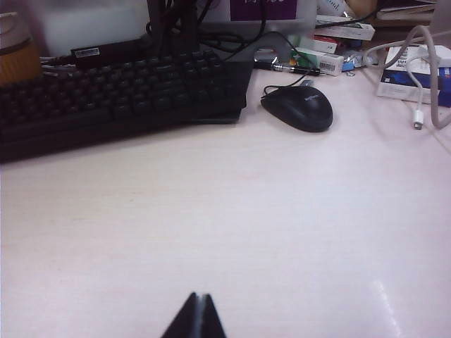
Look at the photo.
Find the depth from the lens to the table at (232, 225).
27.9 centimeters

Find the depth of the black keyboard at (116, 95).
40.4 centimeters

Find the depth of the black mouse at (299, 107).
39.1 centimeters

